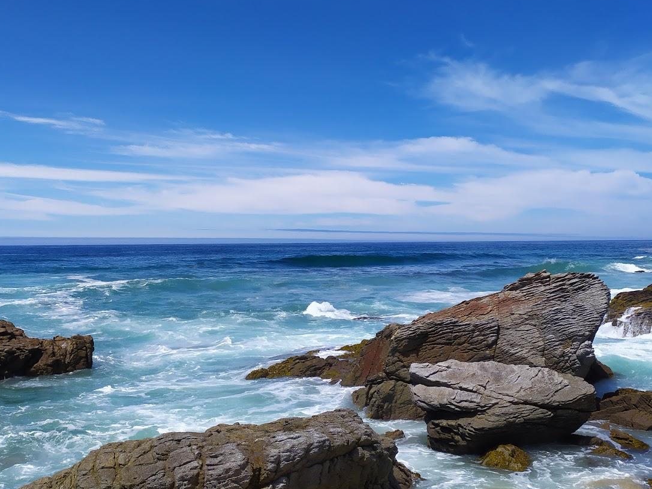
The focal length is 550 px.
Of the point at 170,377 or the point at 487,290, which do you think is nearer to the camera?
the point at 170,377

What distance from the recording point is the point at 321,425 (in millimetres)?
8143

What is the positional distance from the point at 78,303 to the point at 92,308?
2047mm

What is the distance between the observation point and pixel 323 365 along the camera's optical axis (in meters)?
17.9

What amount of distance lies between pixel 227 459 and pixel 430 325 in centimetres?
821

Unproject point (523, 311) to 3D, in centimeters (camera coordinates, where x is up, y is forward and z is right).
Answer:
(-179, 1439, 519)

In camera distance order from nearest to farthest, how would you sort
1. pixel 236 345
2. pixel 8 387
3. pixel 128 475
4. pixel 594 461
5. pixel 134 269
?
pixel 128 475, pixel 594 461, pixel 8 387, pixel 236 345, pixel 134 269

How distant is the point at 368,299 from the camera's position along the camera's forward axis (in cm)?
3545

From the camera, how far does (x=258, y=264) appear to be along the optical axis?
61615 mm

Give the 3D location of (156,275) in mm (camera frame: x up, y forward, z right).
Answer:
(-2888, 51084, -15485)

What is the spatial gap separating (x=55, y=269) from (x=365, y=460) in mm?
58060

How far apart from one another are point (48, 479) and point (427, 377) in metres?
7.45

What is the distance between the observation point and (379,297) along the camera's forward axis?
120 ft

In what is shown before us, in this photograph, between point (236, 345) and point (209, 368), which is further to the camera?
point (236, 345)

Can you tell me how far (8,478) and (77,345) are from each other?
8880mm

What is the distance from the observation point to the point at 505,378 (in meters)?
11.7

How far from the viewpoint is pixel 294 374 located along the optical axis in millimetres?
17497

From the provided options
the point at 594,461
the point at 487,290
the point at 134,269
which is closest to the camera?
the point at 594,461

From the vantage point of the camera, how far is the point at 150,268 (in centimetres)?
5849

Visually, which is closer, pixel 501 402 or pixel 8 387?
pixel 501 402

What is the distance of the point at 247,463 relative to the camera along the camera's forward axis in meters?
7.13

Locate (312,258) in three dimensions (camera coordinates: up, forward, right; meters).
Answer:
(-1.89, 68.55, -1.66)

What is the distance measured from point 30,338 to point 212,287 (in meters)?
21.8
